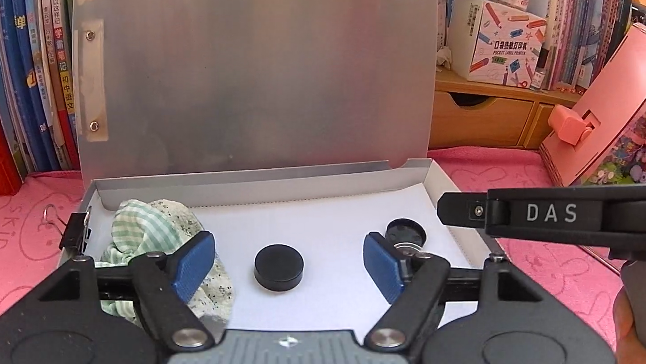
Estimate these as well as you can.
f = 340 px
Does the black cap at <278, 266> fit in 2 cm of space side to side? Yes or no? No
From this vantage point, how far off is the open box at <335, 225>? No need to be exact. 26 cm
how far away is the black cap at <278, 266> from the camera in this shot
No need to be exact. 22 cm
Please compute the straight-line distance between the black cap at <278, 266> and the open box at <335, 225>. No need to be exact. 7 cm
